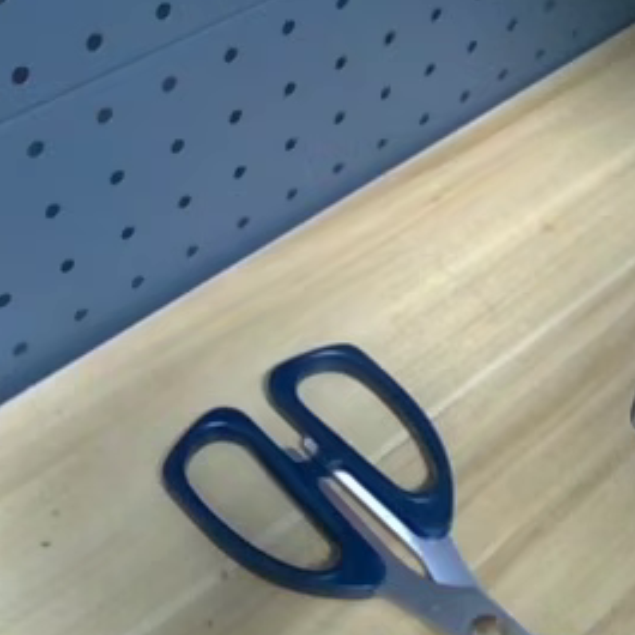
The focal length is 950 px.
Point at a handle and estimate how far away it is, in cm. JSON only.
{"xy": [358, 571], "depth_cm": 27.1}
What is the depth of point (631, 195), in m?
0.381
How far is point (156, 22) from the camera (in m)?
0.282
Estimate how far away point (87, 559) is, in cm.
29.1
